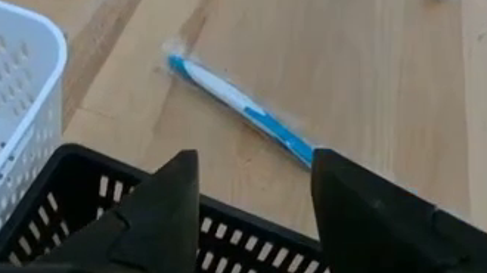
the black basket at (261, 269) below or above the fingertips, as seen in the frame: below
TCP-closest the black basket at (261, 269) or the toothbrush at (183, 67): the black basket
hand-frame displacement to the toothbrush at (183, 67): left 2.6 cm, down 3.9 cm and forward 18.9 cm
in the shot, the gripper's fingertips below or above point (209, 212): above
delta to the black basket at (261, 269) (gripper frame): right 1.4 cm, down 9.5 cm and forward 7.3 cm
